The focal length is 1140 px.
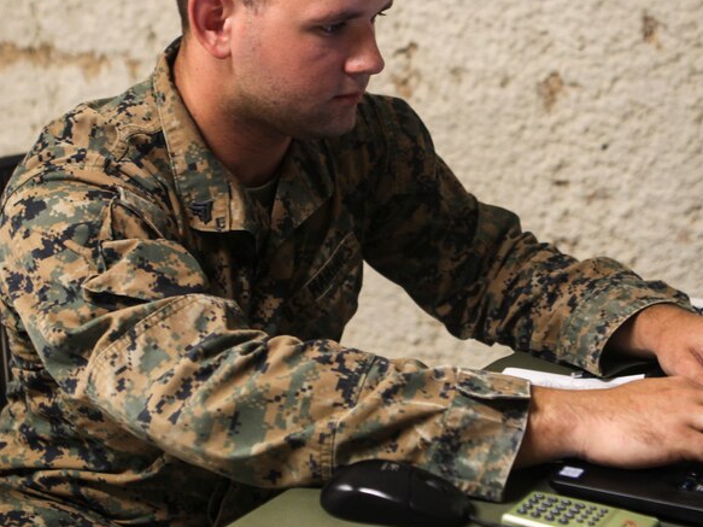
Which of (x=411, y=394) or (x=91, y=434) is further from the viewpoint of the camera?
(x=91, y=434)

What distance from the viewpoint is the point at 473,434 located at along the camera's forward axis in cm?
93

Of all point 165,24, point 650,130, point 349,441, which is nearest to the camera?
point 349,441

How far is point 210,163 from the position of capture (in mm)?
1217

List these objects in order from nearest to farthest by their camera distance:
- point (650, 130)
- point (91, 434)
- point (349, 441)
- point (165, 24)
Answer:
point (349, 441)
point (91, 434)
point (650, 130)
point (165, 24)

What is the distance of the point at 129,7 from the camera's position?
2.25m

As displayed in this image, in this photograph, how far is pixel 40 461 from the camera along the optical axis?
1.24 m

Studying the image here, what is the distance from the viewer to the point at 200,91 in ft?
4.16

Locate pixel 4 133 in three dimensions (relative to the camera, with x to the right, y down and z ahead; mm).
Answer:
(-740, -279, 2523)

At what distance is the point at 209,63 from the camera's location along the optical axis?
125 cm

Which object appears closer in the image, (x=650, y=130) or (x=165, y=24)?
(x=650, y=130)

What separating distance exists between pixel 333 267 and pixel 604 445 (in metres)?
0.53

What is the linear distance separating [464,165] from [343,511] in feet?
3.92

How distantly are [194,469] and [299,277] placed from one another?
266 millimetres

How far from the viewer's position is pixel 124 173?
1.16 meters

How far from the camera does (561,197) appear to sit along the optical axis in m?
1.90

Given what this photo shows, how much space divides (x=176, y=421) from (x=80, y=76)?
157 cm

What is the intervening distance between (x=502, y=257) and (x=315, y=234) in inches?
9.4

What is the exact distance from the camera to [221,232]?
121 cm

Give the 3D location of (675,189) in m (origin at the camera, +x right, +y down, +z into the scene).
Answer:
(0.51, -0.12, 1.78)

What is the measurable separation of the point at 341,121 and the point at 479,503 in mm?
484

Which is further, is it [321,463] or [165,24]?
[165,24]

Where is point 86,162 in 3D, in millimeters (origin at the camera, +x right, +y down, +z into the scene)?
(-261, -100, 1156)
